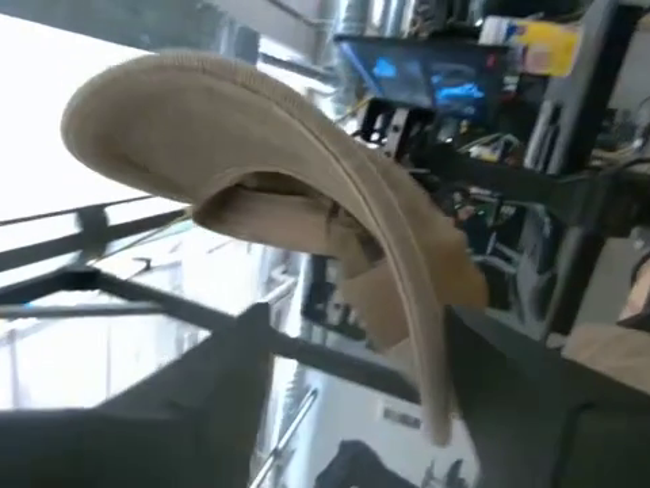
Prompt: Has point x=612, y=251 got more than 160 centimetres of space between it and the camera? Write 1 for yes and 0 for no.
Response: 0

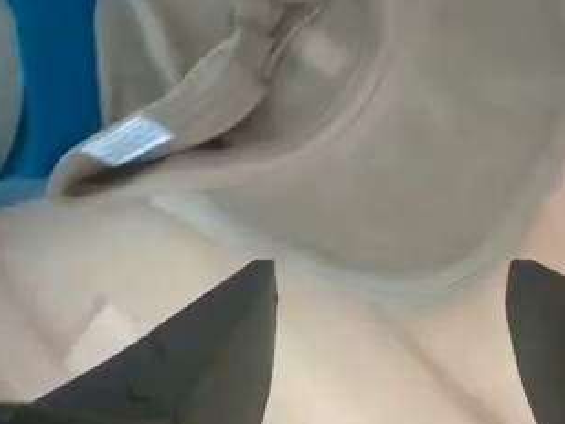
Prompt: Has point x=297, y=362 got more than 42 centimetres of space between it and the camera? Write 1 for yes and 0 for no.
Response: 0

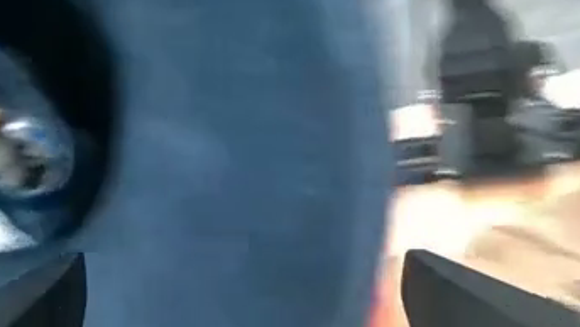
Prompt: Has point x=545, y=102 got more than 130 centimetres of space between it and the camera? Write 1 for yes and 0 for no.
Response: 0

